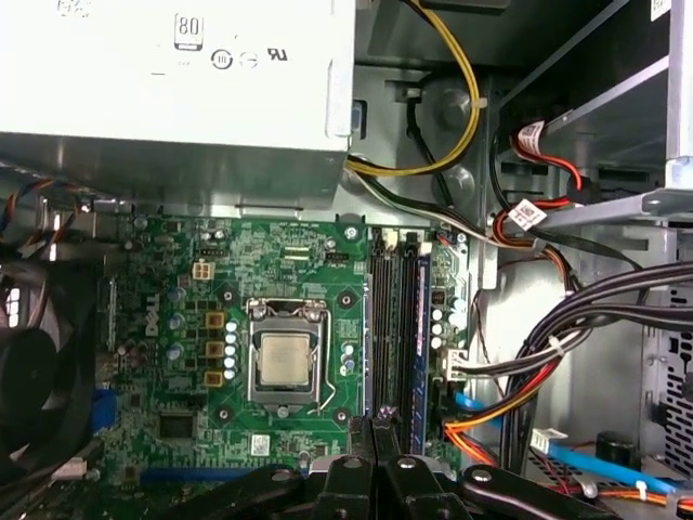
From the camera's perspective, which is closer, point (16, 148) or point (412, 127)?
point (16, 148)

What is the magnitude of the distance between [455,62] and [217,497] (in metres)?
0.277

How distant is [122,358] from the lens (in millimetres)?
265

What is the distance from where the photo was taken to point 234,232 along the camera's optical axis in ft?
0.891

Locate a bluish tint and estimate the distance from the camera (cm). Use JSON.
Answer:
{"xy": [420, 326], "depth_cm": 26.2}

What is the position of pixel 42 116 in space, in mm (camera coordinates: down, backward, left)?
(-45, -128, 91)

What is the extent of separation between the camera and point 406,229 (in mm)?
280

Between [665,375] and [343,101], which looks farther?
[665,375]

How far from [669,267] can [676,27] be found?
111mm

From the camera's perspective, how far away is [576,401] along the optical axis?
0.307 m

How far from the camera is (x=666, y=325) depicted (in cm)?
19.7

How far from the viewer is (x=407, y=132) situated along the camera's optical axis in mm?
289

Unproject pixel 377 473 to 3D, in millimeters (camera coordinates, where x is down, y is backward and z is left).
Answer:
(53, -109, -8)

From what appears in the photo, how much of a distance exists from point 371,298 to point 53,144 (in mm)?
185

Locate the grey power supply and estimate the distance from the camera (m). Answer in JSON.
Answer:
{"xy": [162, 75], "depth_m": 0.130}

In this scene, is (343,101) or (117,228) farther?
(117,228)

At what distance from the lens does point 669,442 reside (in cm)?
29.7

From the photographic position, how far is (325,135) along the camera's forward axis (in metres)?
0.134

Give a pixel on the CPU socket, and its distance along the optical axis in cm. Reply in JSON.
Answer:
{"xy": [288, 359], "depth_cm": 26.8}

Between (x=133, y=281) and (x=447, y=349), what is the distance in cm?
19.8
